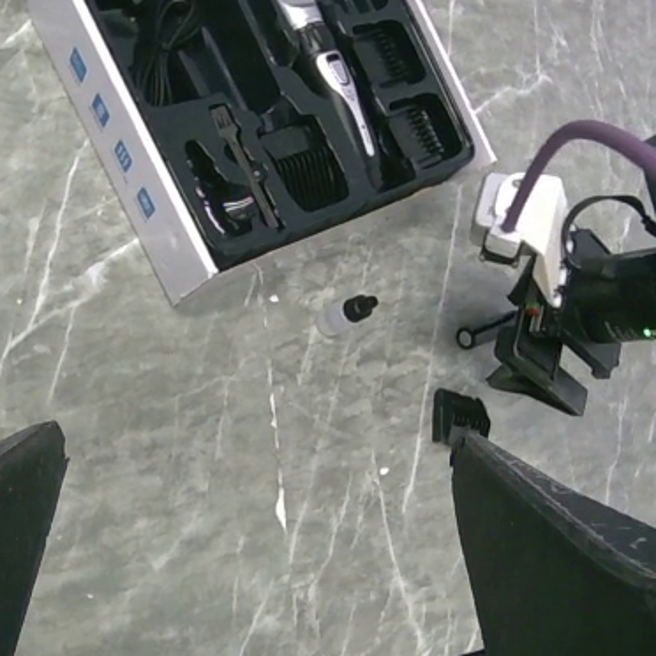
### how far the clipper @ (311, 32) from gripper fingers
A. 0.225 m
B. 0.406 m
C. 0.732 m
B.

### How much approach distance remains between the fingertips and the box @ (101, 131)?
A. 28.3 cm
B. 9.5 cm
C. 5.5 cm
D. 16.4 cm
A.

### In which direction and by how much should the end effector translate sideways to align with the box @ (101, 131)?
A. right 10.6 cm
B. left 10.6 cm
B.

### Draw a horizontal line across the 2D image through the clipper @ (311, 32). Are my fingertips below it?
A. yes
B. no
A.

